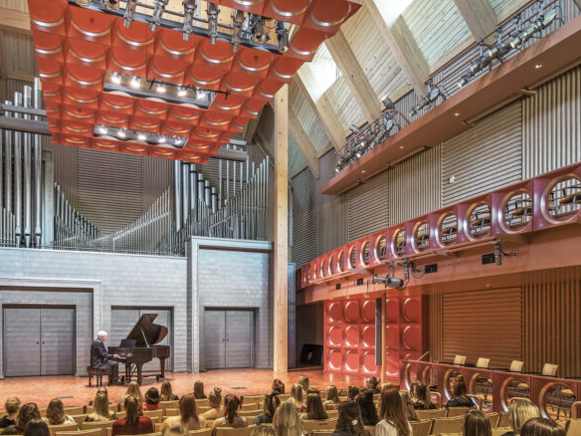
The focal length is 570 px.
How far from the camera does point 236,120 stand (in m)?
10.0

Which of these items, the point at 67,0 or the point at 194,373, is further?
the point at 194,373

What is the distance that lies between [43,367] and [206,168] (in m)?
6.78

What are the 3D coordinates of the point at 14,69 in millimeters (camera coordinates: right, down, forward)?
(-7599, -4090, 15161)

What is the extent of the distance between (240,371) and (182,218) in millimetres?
4214

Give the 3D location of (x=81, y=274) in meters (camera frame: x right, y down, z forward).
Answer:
(-4.99, 1.33, 13.37)

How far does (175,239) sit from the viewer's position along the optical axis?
577 inches

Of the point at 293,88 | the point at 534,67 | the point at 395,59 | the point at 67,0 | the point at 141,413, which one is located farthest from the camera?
the point at 293,88

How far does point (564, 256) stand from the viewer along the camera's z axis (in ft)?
23.3

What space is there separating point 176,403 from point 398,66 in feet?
29.4

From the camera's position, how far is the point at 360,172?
559 inches

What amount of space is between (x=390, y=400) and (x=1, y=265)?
10.8 m

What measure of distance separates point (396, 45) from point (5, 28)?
31.5ft

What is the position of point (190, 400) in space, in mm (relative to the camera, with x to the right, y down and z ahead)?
(-785, 1415, 4459)

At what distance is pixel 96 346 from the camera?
11413mm

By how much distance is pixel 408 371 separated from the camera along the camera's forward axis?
1137 cm

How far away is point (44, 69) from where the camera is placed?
7752 mm

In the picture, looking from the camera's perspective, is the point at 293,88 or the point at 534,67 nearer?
the point at 534,67

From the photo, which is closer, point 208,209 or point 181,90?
point 181,90

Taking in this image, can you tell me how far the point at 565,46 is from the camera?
324 inches

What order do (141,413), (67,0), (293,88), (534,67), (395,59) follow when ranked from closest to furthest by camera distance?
(141,413), (67,0), (534,67), (395,59), (293,88)

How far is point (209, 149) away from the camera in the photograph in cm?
1169

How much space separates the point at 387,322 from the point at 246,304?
12.3ft
